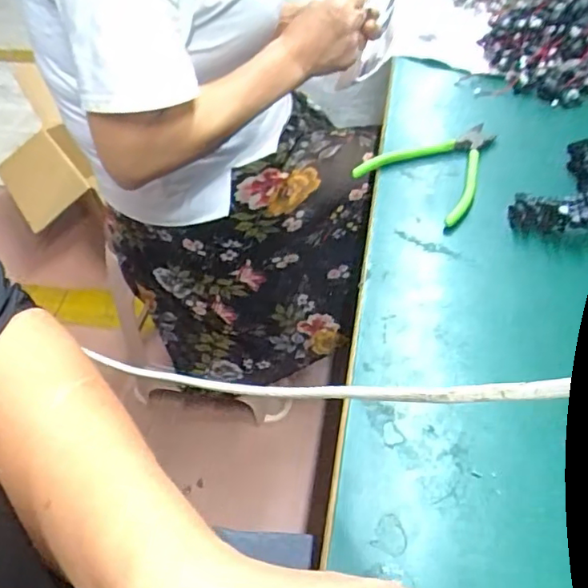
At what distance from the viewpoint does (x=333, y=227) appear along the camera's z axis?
83.1 centimetres

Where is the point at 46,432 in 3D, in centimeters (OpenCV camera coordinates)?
(-11.5, 6.4, 26.6)

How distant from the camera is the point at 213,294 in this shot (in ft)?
3.061

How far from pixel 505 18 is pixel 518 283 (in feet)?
1.191

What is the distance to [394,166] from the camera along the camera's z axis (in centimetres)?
54.5

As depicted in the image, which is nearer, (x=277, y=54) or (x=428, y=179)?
(x=428, y=179)

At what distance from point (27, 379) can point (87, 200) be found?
4.208 feet

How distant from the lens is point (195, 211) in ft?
2.592

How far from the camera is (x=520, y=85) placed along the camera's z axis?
23.76 inches

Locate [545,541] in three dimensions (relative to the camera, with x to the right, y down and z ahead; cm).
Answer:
(13.6, 13.4, 30.9)

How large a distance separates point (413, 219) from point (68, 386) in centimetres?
31.5

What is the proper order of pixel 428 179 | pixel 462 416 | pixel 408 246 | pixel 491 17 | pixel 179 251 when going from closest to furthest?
pixel 462 416, pixel 408 246, pixel 428 179, pixel 491 17, pixel 179 251

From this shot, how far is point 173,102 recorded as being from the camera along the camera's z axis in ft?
1.939

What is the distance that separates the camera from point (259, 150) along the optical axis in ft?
2.540

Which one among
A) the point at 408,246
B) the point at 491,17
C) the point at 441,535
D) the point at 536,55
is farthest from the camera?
the point at 491,17

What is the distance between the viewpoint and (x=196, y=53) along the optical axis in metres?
0.641

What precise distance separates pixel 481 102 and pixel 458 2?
0.775ft

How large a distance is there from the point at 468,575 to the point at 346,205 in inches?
22.30

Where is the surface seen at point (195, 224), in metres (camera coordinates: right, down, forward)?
(-0.139, -0.097, 0.804)

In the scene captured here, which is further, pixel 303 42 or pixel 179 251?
pixel 179 251

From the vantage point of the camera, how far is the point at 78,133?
0.750m

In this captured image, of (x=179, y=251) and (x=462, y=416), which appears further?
(x=179, y=251)

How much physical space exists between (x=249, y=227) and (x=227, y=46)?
242mm
